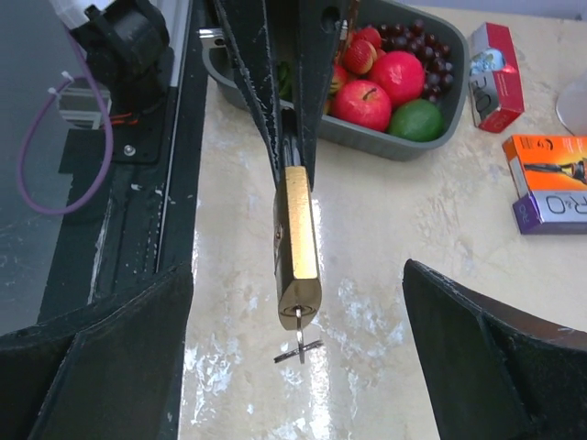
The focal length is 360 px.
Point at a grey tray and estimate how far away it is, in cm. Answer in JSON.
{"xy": [385, 147], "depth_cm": 46.7}
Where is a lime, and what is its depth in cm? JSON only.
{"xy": [417, 119], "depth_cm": 46.3}
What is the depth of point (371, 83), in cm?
46.5
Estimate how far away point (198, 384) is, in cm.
37.4
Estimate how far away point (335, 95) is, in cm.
47.6
